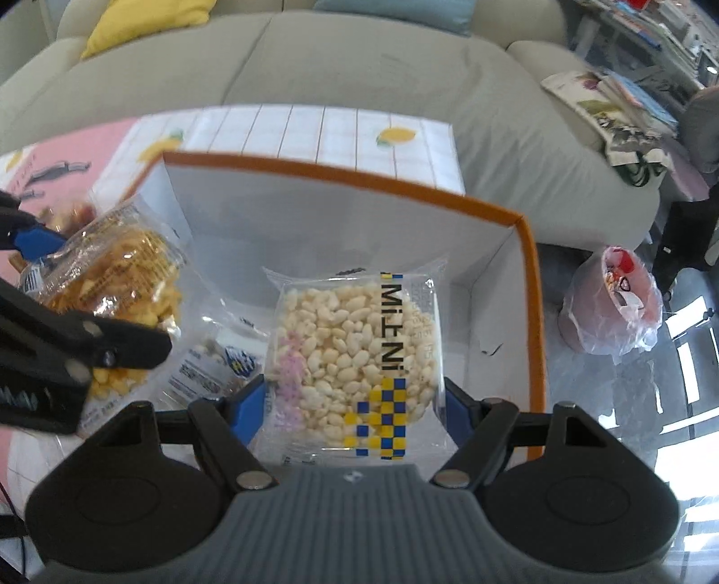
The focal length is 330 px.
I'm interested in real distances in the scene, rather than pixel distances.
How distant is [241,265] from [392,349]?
0.719 ft

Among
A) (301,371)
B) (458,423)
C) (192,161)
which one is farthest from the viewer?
(192,161)

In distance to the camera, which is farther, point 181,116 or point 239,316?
point 181,116

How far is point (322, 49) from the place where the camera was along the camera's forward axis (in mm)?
530

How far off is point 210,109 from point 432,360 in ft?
1.66

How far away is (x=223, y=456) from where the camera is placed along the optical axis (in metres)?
0.06

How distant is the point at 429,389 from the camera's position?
11.6cm

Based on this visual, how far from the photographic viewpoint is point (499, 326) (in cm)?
23.0

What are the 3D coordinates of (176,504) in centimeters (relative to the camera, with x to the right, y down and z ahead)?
(-3.2, 3.6, 4.6)

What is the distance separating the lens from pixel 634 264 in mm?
631

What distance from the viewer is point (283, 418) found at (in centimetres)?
11.9

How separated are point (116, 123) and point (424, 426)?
2.062ft

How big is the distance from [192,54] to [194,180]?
0.56m

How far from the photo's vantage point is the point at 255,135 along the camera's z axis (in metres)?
0.40

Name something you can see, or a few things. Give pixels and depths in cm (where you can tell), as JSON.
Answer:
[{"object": "grey sofa", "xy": [360, 68], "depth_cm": 49.8}, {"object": "box", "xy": [530, 278], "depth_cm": 20.3}, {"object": "waffle packet", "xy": [117, 274]}, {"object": "plastic bag", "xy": [615, 301], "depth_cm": 55.4}]

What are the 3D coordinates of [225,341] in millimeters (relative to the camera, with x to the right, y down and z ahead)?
(-89, 26, 219)

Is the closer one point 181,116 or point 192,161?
point 192,161

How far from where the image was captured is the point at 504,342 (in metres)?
0.22
